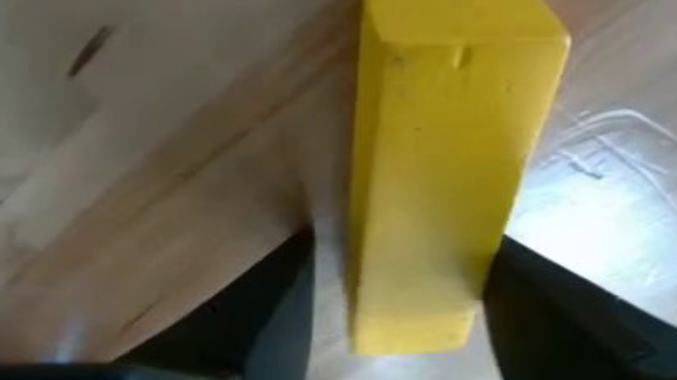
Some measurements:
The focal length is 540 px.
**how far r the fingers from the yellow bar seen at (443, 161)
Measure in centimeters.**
3.6

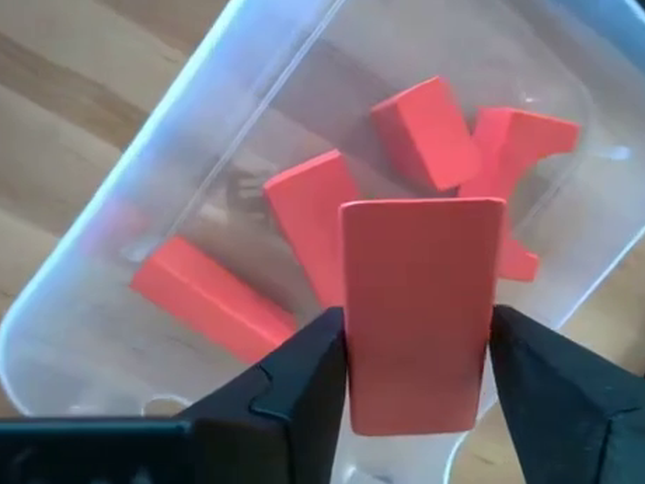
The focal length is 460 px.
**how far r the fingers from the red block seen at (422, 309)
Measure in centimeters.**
1.9

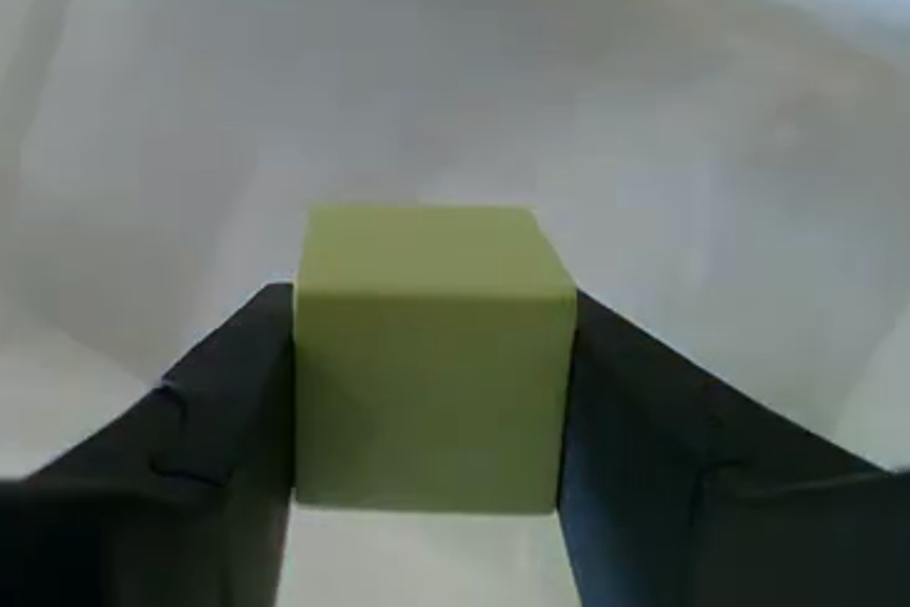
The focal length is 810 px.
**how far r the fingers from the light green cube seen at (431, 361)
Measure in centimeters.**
2.3

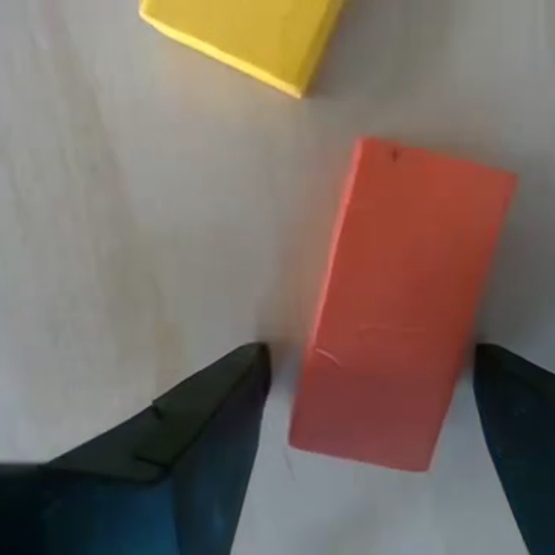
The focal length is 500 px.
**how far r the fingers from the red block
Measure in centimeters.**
2.5

